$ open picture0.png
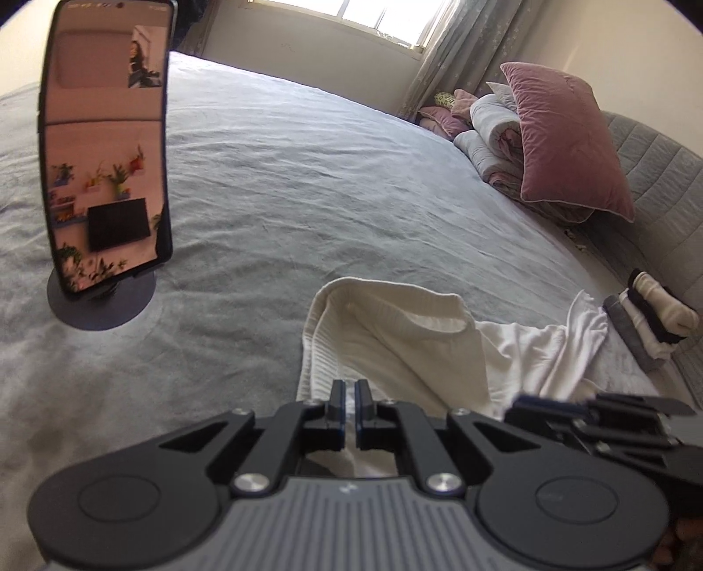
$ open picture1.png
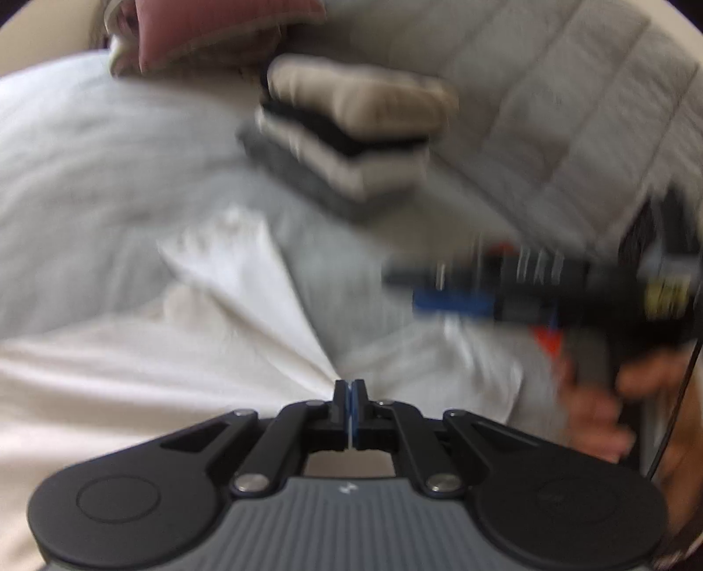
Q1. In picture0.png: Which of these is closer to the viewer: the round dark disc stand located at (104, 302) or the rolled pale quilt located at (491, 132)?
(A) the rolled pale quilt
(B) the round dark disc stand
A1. B

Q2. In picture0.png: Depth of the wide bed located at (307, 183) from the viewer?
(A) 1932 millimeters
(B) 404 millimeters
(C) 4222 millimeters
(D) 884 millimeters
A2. B

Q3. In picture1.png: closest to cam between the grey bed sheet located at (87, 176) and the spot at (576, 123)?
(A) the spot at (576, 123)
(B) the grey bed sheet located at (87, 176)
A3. B

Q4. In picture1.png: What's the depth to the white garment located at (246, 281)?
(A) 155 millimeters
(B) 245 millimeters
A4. B

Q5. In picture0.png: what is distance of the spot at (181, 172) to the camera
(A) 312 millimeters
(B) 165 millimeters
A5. A

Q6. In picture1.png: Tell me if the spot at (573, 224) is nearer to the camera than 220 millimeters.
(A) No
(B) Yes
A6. A

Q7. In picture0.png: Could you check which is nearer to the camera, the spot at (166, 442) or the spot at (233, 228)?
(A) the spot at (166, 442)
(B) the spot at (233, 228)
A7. A

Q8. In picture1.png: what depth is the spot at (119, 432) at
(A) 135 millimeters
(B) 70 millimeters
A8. A

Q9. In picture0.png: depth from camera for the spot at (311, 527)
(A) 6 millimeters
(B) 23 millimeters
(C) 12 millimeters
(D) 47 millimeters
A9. D

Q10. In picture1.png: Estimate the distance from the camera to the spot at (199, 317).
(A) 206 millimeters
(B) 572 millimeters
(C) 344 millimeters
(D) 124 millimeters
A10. A

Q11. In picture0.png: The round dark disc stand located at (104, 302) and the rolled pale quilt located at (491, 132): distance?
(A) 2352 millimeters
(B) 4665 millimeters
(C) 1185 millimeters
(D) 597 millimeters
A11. C

